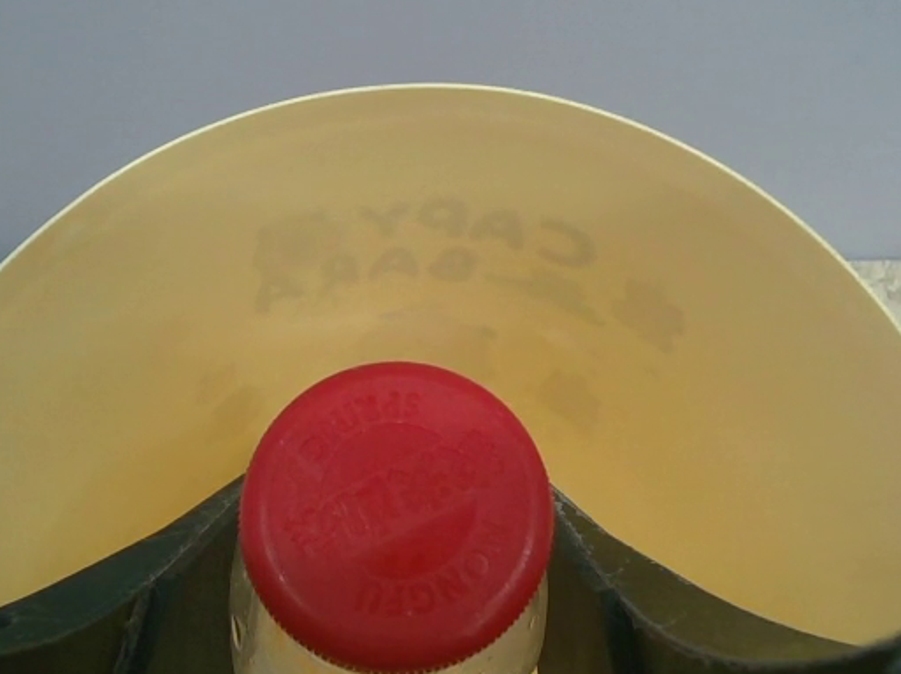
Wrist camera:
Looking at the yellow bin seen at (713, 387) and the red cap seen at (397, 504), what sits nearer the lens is the red cap.
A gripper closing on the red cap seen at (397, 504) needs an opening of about 4.4 centimetres.
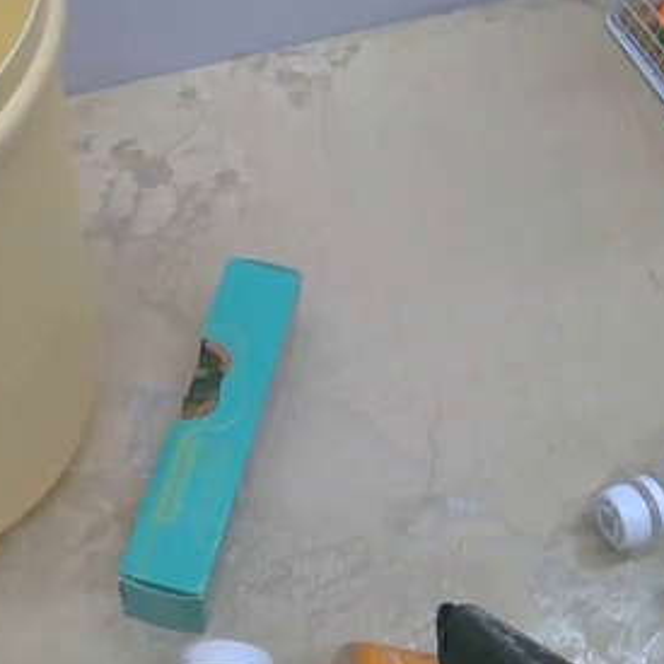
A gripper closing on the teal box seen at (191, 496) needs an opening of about 3.7 centimetres.
